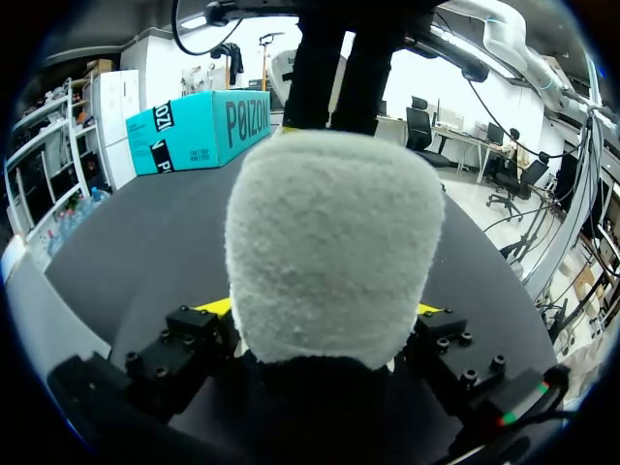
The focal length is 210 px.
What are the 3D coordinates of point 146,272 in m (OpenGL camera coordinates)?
(-0.158, -0.043, -0.140)

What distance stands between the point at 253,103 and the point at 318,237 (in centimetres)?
57.3

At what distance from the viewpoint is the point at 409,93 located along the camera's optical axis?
95.33 inches

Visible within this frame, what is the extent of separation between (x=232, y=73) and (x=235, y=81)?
143 mm

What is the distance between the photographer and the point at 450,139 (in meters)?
2.704

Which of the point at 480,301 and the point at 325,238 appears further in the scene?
the point at 480,301

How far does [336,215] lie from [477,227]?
0.293 meters

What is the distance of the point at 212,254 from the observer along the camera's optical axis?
16.9cm

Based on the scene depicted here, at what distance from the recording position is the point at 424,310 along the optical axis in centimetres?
7.7

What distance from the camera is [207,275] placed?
149 mm

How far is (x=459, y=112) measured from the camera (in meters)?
2.482

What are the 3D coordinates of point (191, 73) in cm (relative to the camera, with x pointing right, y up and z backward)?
(-202.2, 253.3, -214.6)

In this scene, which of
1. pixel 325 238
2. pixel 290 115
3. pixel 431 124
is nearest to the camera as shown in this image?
pixel 325 238

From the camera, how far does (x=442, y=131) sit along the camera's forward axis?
2.295 m

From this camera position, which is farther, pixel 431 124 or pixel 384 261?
pixel 431 124

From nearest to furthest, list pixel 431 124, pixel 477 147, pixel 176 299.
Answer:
pixel 176 299, pixel 431 124, pixel 477 147

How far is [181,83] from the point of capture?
222.3 centimetres

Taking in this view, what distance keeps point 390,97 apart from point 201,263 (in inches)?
131.00

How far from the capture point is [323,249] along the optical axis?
46 mm

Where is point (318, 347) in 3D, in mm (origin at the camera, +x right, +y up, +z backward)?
(1, -34, -51)

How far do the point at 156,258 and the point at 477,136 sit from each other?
14.618 ft

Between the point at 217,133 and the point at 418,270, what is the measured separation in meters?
0.401

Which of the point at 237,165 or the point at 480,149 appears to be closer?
the point at 237,165
